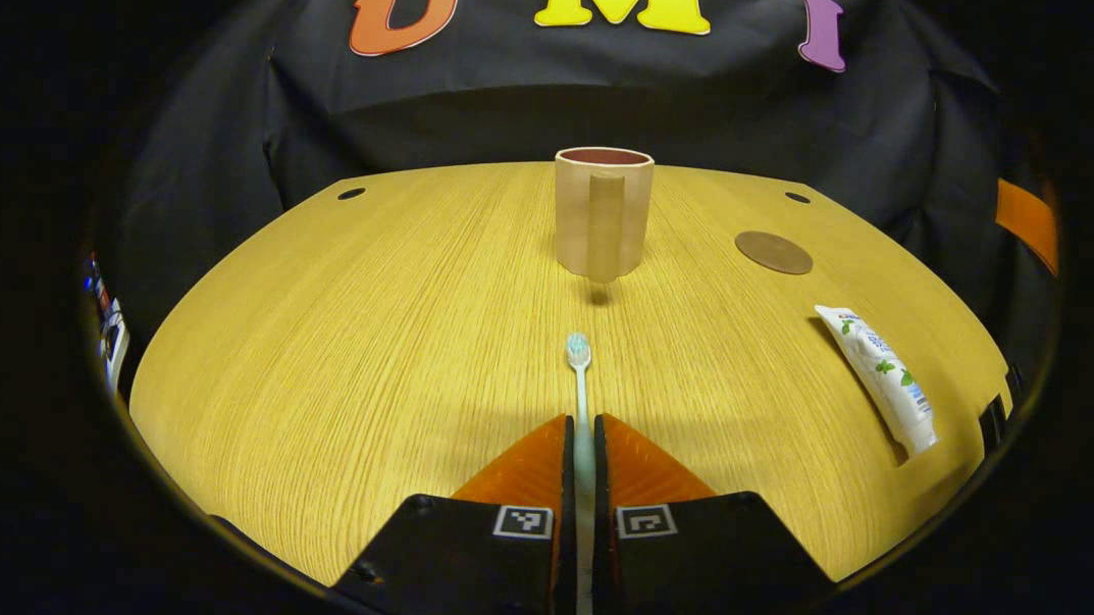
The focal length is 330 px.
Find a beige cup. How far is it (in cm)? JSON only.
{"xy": [605, 173], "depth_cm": 18.9}
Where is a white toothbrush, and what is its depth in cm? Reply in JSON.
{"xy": [577, 345], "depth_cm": 18.5}
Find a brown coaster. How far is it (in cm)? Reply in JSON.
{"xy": [768, 248], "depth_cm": 30.7}
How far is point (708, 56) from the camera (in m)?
0.429
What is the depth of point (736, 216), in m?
0.371
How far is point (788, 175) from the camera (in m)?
0.591
